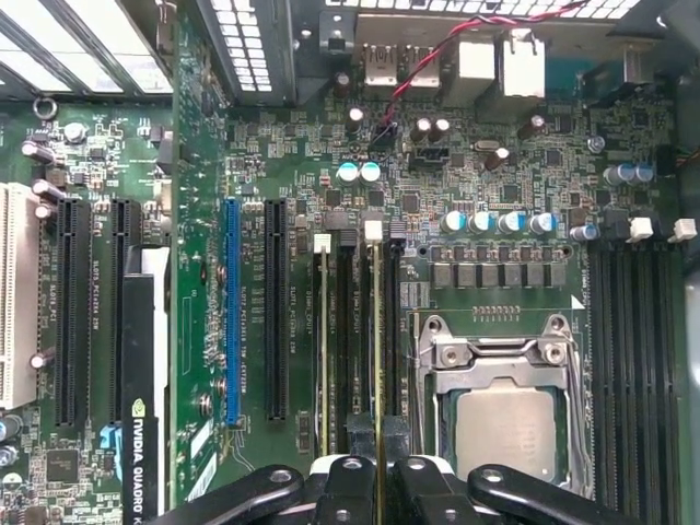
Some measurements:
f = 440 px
**How far does the camera sit from the seated stick at [323, 350]? Report lengths in cm.**
17.9 cm

**How far does the camera sit from the CPU socket at [498, 406]? Report lengths in cm.**
18.3 cm

**How far does the camera sit from the surface at [257, 178]? Report lengths in cm.**
18.6 cm

**How far does the camera sit from the surface at [324, 433]? Report lengths in cm.**
17.8 cm

**How far does the camera sit from the surface at [597, 342]? Report lengths in cm.**
19.4 cm

